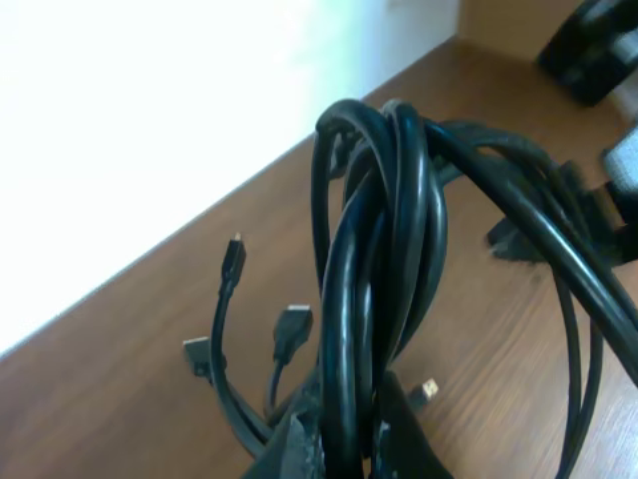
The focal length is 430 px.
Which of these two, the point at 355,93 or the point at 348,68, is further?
the point at 355,93

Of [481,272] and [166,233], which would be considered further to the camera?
[166,233]

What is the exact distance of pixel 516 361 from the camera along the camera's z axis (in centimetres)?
42.2

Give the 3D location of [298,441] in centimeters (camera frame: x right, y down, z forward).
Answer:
(-0.3, 3.0, 6.4)

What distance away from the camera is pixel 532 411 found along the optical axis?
38.9 cm

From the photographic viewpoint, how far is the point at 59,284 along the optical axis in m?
0.503

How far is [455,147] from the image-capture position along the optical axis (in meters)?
0.086

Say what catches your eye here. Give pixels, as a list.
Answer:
- cables (386,240)

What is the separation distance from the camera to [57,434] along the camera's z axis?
42.8cm

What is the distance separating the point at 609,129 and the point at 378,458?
2.533 feet

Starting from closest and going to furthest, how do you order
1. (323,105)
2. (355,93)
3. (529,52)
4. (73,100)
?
(73,100), (323,105), (355,93), (529,52)

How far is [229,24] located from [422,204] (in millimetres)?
501

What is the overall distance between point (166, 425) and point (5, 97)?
12.58 inches

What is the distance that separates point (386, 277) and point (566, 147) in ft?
2.214

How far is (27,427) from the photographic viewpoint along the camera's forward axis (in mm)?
436

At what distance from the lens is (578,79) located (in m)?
0.218

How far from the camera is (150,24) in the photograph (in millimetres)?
441

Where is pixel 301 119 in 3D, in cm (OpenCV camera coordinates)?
(-2.6, -18.3, 66.4)
